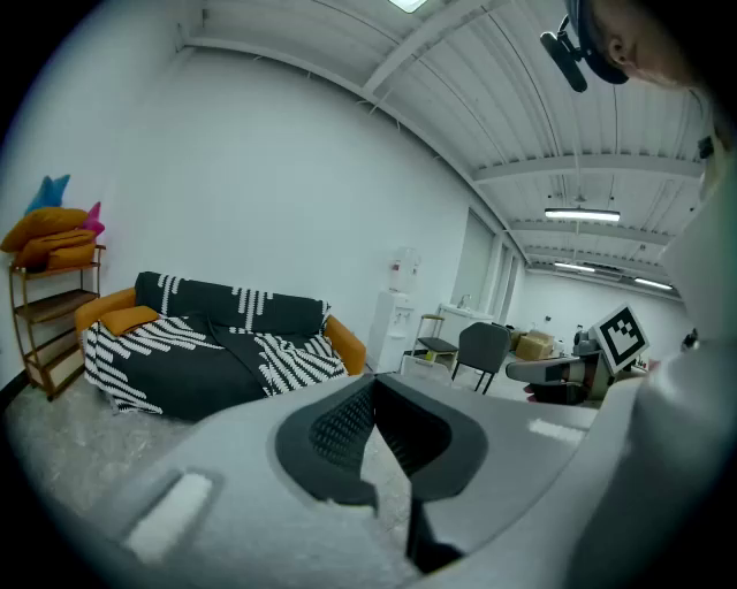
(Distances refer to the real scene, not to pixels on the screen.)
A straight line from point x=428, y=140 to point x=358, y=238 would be 5.1 feet long.
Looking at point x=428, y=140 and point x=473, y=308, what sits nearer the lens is point x=428, y=140.
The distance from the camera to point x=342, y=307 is 5.4 feet.
